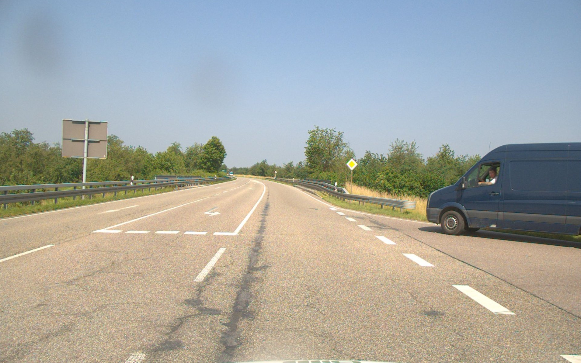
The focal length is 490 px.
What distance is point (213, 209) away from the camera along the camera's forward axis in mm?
18955

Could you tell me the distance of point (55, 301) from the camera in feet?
18.3

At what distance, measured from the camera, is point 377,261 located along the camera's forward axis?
28.1ft

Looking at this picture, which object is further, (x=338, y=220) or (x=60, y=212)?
(x=60, y=212)

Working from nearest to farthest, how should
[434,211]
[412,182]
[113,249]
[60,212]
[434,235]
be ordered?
1. [113,249]
2. [434,235]
3. [434,211]
4. [60,212]
5. [412,182]

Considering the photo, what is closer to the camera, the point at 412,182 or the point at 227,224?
the point at 227,224

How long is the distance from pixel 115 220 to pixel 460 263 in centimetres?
988

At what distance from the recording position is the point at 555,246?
11.4 meters

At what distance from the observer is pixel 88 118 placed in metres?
27.7

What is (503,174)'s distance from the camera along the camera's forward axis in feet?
44.3

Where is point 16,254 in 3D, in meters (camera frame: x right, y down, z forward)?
(-4.66, 1.19, 8.39)

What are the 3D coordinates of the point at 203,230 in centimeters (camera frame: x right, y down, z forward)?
(-219, 118, 1230)

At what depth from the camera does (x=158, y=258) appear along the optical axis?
834cm

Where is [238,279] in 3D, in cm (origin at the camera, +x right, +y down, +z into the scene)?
(-74, 133, 702)

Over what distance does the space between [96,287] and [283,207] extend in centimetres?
1480

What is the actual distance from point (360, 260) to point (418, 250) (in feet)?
6.04

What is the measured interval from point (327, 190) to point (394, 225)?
2317cm

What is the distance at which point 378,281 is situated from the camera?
696 cm

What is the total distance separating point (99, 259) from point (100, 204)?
43.3 feet

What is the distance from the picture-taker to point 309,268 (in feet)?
25.6

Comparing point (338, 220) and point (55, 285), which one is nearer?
point (55, 285)

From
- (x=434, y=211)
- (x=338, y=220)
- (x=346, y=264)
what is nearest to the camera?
(x=346, y=264)

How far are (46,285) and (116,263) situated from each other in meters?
1.58
